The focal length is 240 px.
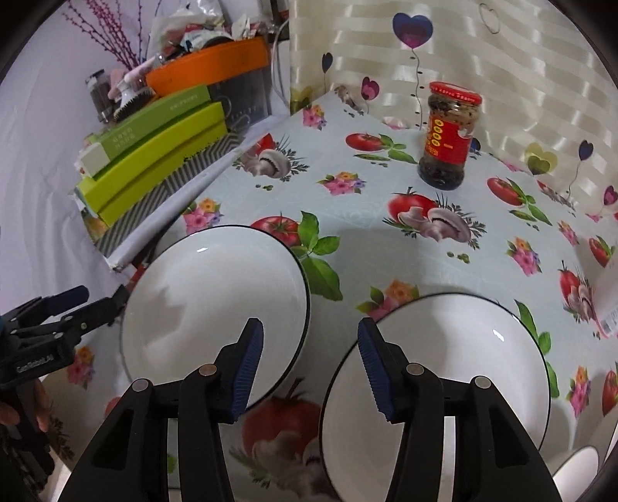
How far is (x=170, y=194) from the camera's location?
1.103 feet

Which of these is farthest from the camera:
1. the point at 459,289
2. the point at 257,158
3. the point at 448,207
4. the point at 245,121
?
the point at 245,121

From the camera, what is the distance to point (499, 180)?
0.27m

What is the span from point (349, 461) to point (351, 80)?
0.53 m

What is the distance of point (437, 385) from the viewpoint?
0.07 m

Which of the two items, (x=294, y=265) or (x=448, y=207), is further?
(x=448, y=207)

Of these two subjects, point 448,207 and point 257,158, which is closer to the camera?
point 448,207

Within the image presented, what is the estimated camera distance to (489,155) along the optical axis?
31.4 cm

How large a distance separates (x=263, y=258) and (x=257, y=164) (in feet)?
0.58

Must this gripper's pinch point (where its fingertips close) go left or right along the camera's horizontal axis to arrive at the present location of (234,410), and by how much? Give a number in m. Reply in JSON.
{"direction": "left", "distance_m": 0.025}

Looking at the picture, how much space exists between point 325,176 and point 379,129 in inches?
7.70

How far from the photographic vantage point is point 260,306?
19.6 centimetres

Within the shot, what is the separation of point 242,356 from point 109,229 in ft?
1.08

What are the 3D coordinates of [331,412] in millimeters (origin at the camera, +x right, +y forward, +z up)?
(13, 117, -86)

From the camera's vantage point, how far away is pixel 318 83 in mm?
344

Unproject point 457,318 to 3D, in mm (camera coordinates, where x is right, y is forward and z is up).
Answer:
(111, 147, -41)

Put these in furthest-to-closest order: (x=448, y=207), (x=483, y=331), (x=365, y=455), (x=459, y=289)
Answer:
(x=448, y=207)
(x=459, y=289)
(x=483, y=331)
(x=365, y=455)

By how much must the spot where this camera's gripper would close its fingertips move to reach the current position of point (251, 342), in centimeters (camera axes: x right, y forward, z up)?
(-2.6, -3.3, 0.2)

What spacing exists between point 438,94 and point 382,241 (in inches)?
7.19

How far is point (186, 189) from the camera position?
0.34 meters

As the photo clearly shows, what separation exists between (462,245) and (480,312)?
94mm

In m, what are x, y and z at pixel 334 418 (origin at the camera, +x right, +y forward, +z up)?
(0.015, 0.116, -0.091)

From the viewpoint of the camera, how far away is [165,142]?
28.3 cm

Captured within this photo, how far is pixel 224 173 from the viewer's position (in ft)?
0.95

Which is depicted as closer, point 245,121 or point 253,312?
point 253,312

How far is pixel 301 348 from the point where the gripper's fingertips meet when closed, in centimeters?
2.3

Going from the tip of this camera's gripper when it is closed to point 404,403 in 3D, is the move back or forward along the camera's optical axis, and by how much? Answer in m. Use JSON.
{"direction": "back", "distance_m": 0.067}
